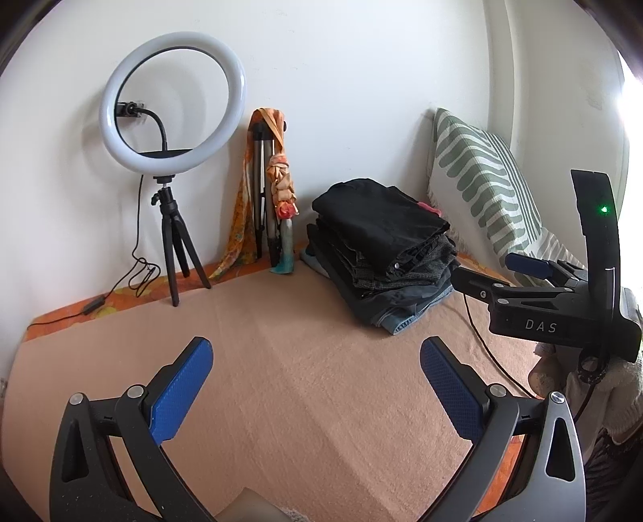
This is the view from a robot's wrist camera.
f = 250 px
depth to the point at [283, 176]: 413 mm.
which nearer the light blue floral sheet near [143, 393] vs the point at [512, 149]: No light blue floral sheet visible.
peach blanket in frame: True.
